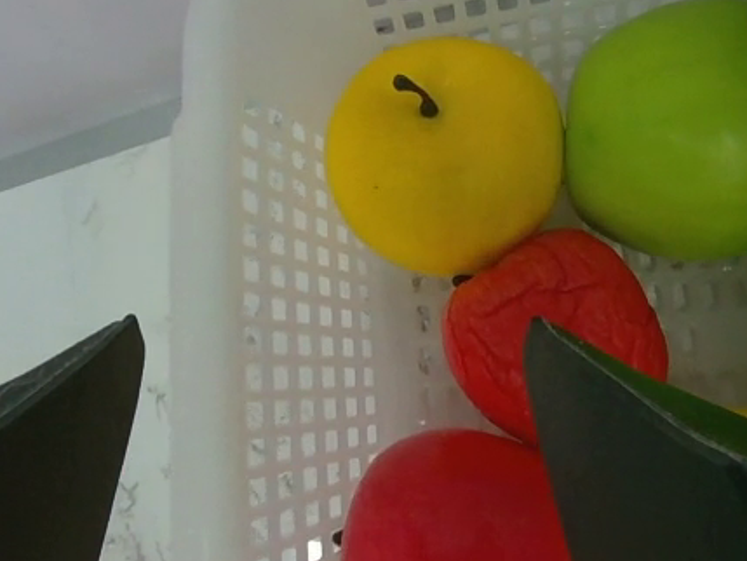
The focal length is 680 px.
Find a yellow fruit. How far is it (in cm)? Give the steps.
Position in the image: (441, 152)
Opposite edges: (444, 37), (444, 276)
Apparent size = 276 - 37 = 239 px
Actual size ≈ 7.6 cm
Distance = focal length · actual size / apparent size = 680 · 7.6 / 239 = 21.6 cm
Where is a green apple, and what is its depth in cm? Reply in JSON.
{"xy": [699, 121], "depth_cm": 18.1}
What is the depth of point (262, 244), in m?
0.206
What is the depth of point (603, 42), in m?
0.207
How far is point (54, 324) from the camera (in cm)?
31.9
